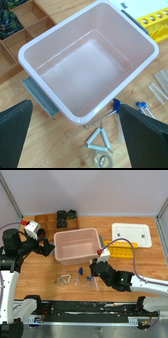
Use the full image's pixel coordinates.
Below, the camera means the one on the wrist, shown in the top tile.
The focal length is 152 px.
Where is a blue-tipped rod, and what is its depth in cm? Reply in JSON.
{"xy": [116, 104], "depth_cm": 42.8}
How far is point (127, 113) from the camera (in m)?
0.122
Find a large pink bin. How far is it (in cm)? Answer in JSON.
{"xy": [89, 59], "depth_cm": 50.1}
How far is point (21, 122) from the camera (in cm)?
12.1
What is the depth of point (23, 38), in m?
0.483
